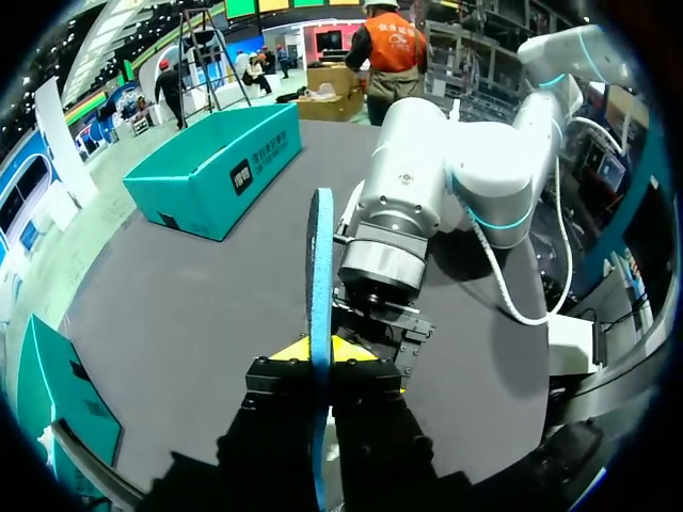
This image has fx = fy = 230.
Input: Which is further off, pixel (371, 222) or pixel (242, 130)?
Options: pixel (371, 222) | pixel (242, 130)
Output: pixel (242, 130)
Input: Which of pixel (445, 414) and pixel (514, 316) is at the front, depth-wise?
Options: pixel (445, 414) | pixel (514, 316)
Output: pixel (445, 414)
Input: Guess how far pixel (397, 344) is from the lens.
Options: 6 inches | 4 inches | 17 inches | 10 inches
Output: 10 inches
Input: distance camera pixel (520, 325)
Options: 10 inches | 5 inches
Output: 10 inches
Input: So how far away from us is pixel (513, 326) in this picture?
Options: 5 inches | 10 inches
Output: 10 inches
